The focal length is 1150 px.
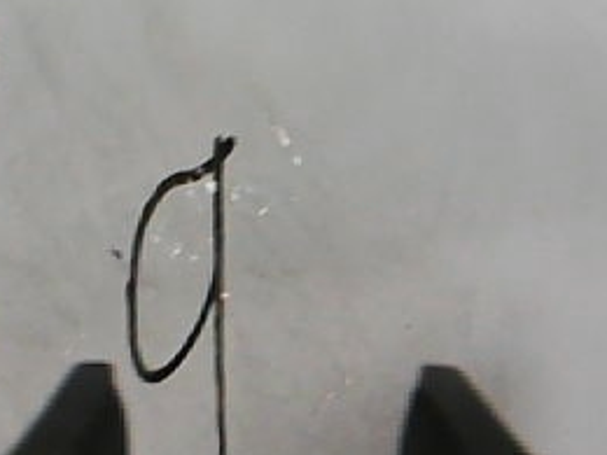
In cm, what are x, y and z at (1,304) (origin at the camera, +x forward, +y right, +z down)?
(23.2, -6.1, 1.5)

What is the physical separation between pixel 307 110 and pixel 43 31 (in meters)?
0.087

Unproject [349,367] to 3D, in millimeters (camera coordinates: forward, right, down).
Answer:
(320, 12, 38)

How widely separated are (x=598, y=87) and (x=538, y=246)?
0.237ft

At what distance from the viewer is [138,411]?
0.262 m

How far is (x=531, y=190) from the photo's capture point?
394mm

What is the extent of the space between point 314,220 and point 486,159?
8.9 centimetres

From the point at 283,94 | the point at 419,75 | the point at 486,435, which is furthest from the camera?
the point at 419,75

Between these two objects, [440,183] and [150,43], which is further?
[440,183]

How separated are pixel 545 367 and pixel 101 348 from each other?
7.88 inches

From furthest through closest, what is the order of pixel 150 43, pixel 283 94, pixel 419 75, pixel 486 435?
pixel 419 75 > pixel 283 94 > pixel 150 43 > pixel 486 435

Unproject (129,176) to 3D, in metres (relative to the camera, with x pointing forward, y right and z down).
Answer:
(0.256, -0.039, -0.011)

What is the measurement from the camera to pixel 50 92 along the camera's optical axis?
23.8cm

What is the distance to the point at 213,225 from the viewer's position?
276mm

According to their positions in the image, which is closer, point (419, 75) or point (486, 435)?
point (486, 435)

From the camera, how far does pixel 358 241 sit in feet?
1.051

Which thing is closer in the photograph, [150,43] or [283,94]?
[150,43]

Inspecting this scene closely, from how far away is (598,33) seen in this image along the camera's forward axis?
1.401 feet

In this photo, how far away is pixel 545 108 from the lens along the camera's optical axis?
39.9 cm

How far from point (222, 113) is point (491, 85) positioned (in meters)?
0.126

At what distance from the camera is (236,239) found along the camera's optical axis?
0.283 meters

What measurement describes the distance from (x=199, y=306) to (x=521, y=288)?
152 mm

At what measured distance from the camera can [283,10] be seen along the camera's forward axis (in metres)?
0.292
